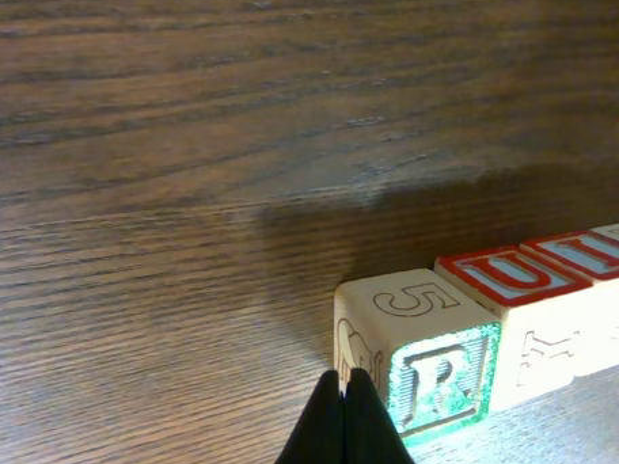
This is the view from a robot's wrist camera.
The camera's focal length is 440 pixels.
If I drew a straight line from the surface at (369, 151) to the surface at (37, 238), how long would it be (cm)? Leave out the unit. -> 7.3
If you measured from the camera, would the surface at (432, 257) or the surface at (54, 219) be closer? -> surface at (54, 219)
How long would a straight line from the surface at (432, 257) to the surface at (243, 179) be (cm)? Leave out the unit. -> 5.8
